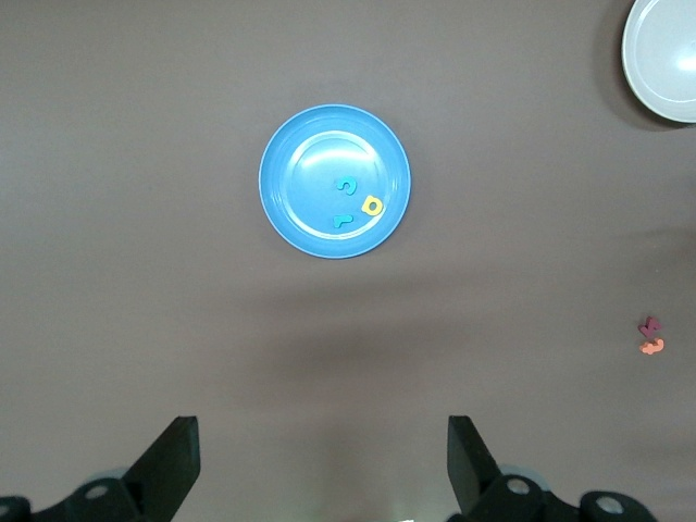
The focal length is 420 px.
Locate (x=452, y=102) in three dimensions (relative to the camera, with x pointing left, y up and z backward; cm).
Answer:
(-13.3, 21.4, -55.1)

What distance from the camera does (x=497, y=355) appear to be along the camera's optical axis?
614 millimetres

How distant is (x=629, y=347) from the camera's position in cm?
60.9

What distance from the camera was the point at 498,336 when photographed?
609mm

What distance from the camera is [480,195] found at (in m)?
0.573

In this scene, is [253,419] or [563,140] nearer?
[563,140]

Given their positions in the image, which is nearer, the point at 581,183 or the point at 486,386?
the point at 581,183

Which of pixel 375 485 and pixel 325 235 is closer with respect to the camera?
pixel 325 235

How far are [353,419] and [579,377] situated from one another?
0.340 meters

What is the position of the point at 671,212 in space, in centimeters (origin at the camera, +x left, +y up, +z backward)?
(-43.9, 7.3, -57.3)

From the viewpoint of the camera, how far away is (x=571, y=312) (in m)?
0.601

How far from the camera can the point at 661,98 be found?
1.782 ft

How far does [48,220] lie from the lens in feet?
1.926

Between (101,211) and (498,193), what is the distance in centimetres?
54.9

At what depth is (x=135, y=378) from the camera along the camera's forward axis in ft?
2.066

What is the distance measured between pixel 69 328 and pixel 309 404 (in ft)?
1.220

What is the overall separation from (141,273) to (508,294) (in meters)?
0.523

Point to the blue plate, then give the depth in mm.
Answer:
(306,185), 566 mm
